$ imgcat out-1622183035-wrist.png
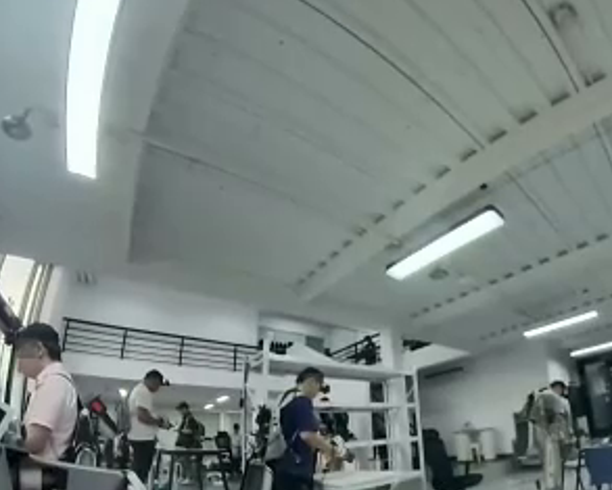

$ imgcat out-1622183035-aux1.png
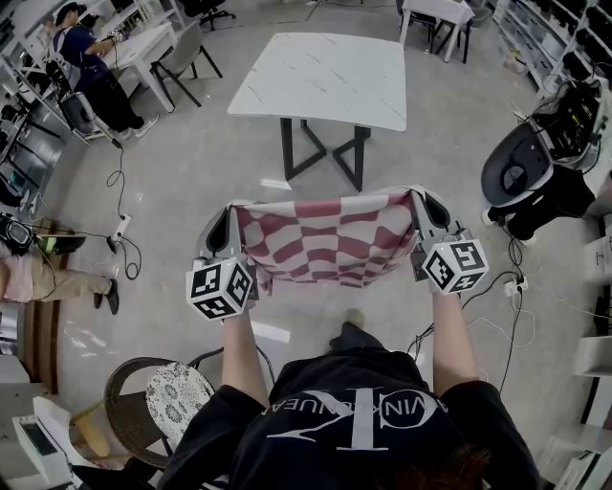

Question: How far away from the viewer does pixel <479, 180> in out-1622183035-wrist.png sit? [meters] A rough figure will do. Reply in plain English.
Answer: Pixel <479, 180> in out-1622183035-wrist.png sits about 2.0 meters away.

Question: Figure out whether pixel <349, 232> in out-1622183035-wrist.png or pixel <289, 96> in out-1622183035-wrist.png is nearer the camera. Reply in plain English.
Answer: Pixel <289, 96> in out-1622183035-wrist.png, I think.

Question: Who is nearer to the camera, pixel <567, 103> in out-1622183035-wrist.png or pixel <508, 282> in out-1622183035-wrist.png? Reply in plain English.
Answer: That would be pixel <567, 103> in out-1622183035-wrist.png.

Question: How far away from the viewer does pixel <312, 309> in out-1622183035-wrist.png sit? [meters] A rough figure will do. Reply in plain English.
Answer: I'd estimate 4.1 meters.

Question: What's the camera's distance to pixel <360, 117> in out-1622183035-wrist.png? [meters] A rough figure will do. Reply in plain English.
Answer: 2.1 meters from the camera.

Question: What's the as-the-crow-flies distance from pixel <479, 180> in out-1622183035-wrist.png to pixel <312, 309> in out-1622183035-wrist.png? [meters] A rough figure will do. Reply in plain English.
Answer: roughly 2.7 meters

